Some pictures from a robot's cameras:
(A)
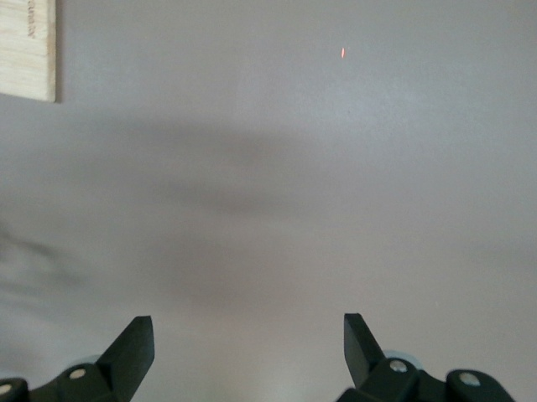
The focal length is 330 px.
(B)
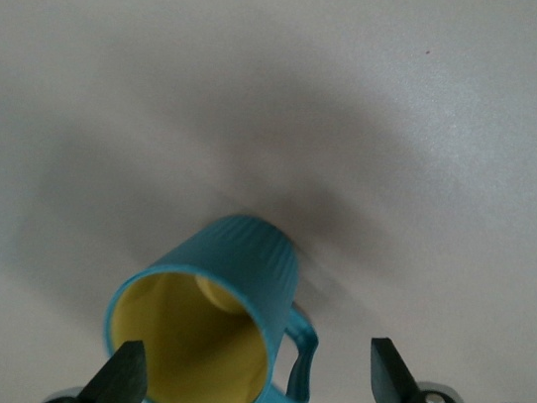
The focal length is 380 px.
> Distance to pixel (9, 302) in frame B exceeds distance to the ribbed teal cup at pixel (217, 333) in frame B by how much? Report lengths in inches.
approximately 2.9 inches
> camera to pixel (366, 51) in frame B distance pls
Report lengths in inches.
approximately 8.5 inches
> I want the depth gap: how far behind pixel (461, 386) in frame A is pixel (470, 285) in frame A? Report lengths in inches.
approximately 16.5 inches
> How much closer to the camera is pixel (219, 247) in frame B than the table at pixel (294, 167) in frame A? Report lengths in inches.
11.5 inches
